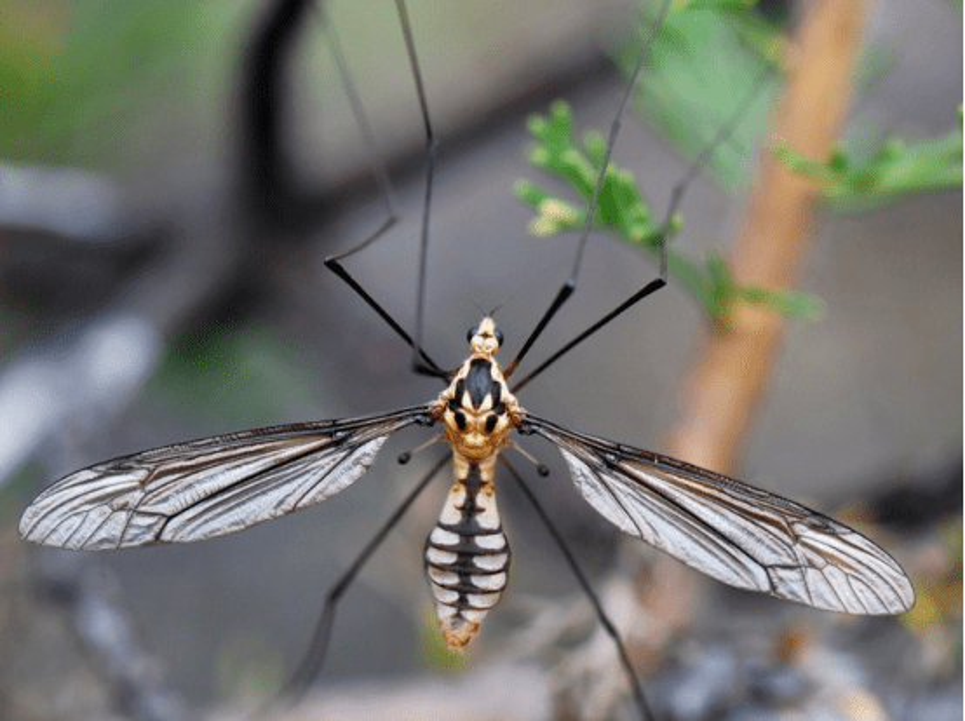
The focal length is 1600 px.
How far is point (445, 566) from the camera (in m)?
0.069
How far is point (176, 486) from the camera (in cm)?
6.7
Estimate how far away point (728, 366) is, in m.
0.072
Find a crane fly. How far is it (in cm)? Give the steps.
Position in the image: (472, 519)
Edge pixels: (54, 485), (904, 575)
Apparent size = sqrt((904 - 54)**2 + (575 - 485)**2) = 855 px
True size ~ 3.6 cm
Depth = focal length * true size / apparent size = 1600 * 3.6 / 855 = 6.7 cm
